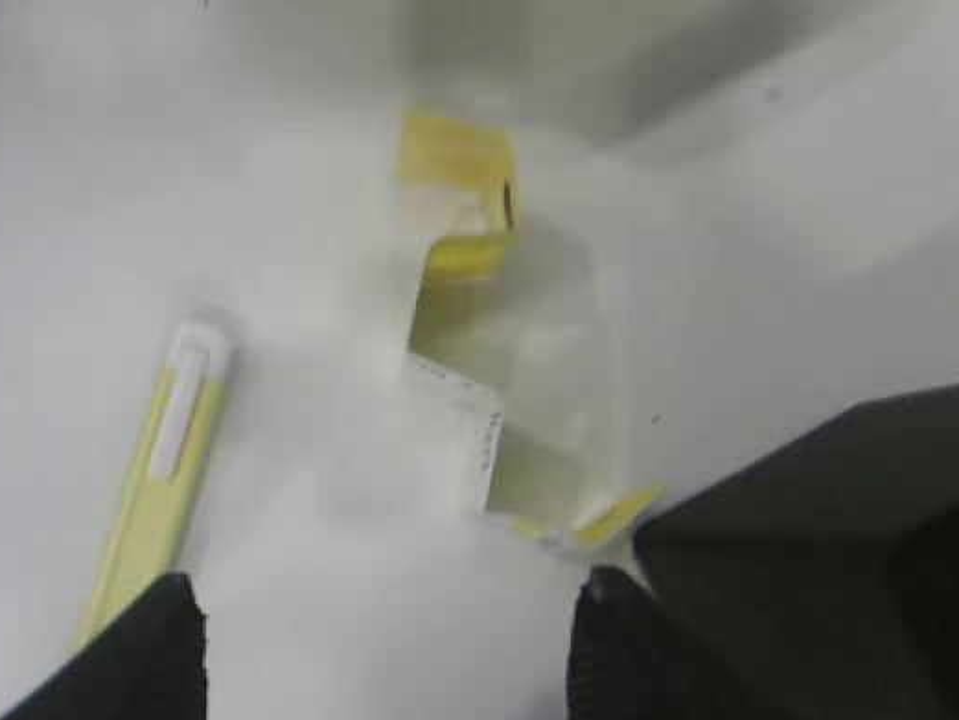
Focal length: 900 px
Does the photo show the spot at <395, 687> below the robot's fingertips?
yes
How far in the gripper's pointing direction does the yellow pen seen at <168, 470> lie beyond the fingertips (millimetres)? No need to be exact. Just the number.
85
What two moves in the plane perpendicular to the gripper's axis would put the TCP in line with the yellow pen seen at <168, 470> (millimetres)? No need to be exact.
47 left, 26 down
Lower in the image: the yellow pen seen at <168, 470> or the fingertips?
the fingertips
